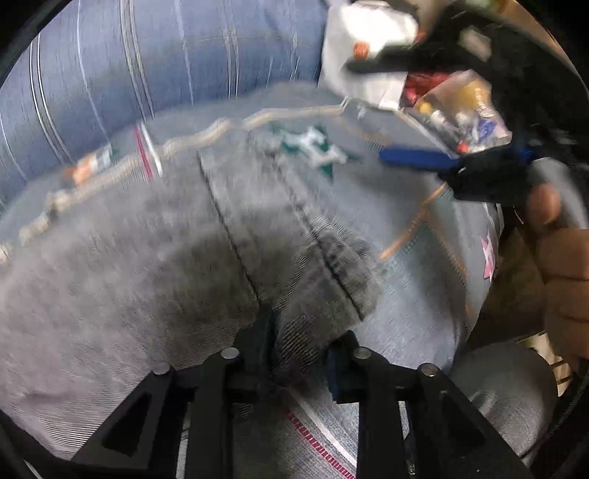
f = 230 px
Query: The spot at pixel 137,117 is how far from the pants at 165,258, in millimeters? Roughly is fine.
Result: 297
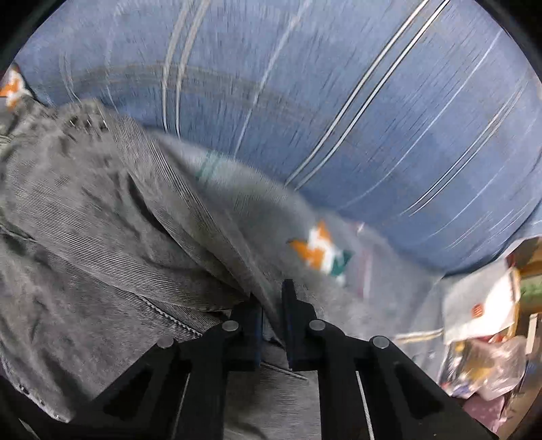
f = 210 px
Query: The spot at pixel 202,62 is how far from the spot at pixel 311,298, in millimeters? Roughly is fine.
Result: 254
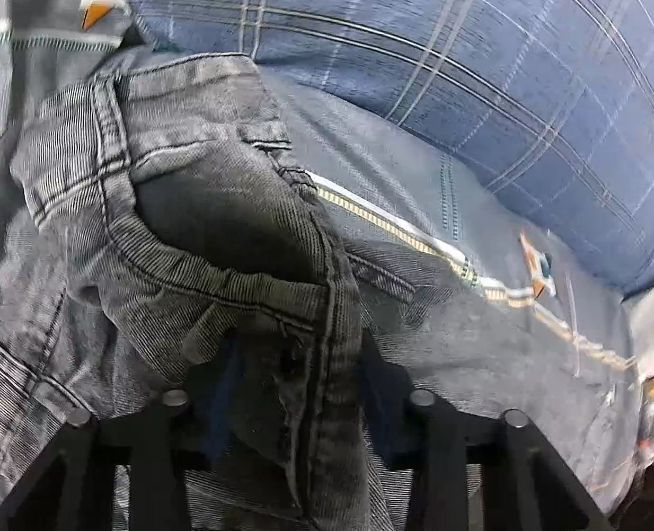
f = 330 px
Query: The blue plaid pillow at 455,22 is how far from the grey patterned bedspread at 481,219, in millimeters? Roughly is fine.
Result: 183
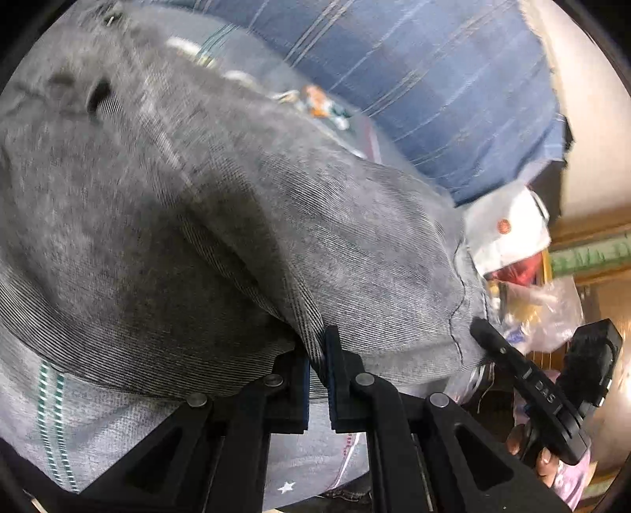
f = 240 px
Query: The spot at pixel 502,267 is how far from the spot at pixel 135,222, in millimeters? Roughly is fine.
Result: 654
